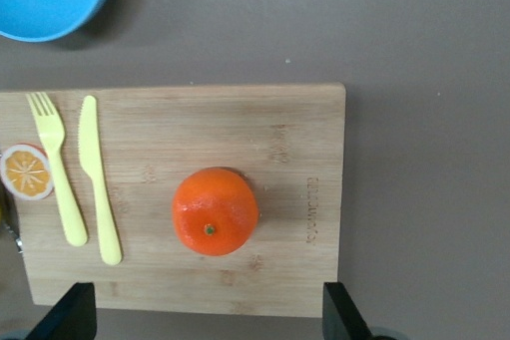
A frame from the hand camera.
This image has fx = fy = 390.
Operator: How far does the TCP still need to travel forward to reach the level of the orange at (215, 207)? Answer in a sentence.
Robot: Along the gripper's pointing direction, the orange at (215, 207) lies ahead of the fingertips by 150 millimetres.
